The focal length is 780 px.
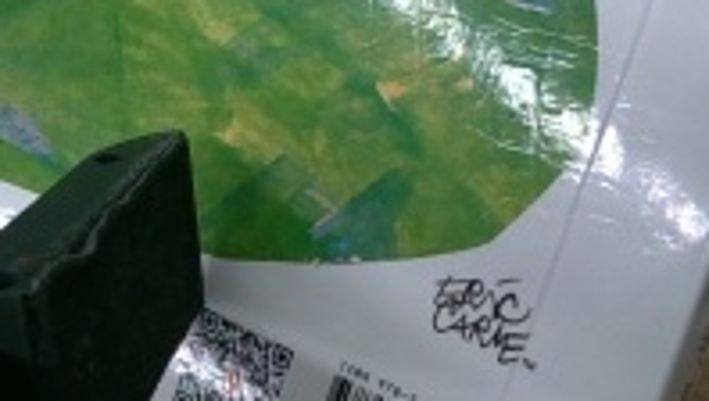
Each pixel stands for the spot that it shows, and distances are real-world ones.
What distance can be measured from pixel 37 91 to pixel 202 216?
0.113 feet

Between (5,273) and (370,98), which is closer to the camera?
(5,273)

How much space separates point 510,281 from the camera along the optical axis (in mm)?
95

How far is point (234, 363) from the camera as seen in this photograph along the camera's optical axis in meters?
0.10

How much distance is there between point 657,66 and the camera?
0.09 m

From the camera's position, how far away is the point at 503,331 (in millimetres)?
95

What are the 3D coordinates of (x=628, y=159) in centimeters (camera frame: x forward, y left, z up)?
(9.1, -3.3, 0.5)

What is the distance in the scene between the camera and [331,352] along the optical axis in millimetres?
91

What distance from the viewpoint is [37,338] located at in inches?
2.52

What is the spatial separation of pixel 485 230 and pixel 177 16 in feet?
0.17

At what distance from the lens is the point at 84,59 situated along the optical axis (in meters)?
0.11

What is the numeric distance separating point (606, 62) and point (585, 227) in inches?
0.80

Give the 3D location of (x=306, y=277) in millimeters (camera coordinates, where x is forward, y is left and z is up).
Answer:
(94, 5, -9)

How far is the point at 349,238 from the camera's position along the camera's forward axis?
102 millimetres

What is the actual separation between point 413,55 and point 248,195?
2.7 cm

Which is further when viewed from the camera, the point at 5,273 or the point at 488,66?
the point at 488,66

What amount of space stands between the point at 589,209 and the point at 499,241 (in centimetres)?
1.2

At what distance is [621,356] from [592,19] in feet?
0.13

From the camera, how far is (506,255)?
0.314ft

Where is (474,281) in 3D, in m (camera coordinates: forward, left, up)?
(0.097, -0.015, -0.010)
